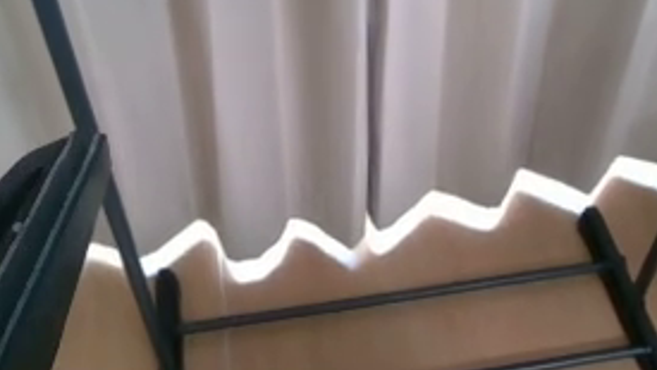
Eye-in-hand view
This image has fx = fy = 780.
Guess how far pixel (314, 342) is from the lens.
Approx. 128 cm.
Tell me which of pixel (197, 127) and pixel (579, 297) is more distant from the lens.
Pixel (579, 297).
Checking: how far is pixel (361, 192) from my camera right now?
Approx. 130 cm.
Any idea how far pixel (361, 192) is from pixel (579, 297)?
Approx. 41 cm.
